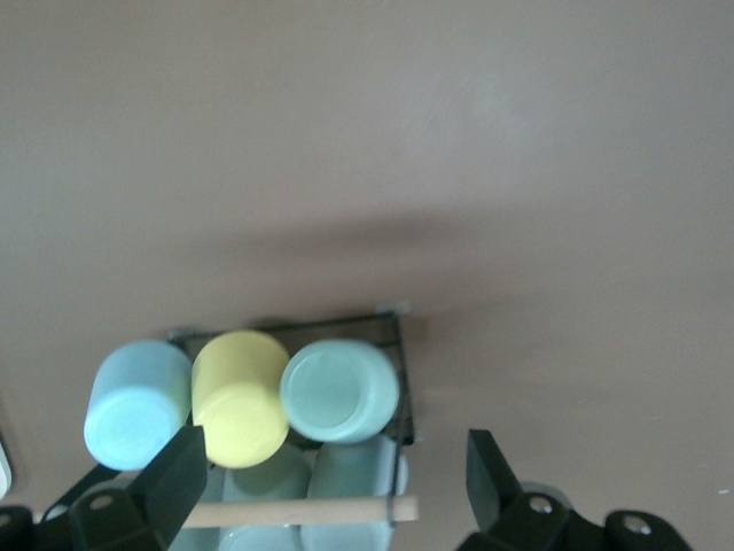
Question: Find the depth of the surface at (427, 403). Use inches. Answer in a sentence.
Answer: The distance between the lens and the surface at (427, 403) is 16.8 inches.

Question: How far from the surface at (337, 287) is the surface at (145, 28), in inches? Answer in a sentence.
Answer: In the real scene, the surface at (145, 28) and the surface at (337, 287) are separated by 10.8 inches, point to point.

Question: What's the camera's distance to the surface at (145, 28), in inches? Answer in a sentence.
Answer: The estimated depth of the surface at (145, 28) from the camera is 14.6 inches.

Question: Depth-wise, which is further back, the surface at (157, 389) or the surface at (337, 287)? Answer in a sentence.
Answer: Between the surface at (157, 389) and the surface at (337, 287), the one lying at greater depth is the surface at (337, 287).

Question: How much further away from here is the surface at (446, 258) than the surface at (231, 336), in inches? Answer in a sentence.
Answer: From the viewpoint, the surface at (446, 258) is farther than the surface at (231, 336) by approximately 2.5 inches.

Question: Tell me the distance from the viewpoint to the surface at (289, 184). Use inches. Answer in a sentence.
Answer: The depth of the surface at (289, 184) is 15.4 inches.

